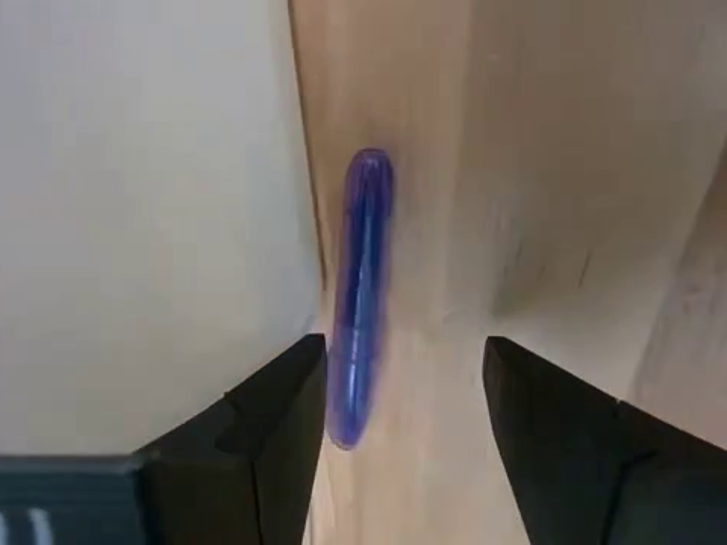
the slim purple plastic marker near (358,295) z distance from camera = 121 mm
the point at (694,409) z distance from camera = 107 mm
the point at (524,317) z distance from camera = 111 mm
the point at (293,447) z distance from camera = 74 mm
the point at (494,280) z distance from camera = 109 mm
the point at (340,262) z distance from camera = 121 mm
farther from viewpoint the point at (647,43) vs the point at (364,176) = the point at (364,176)
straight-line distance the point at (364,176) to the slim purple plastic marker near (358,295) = 30 mm
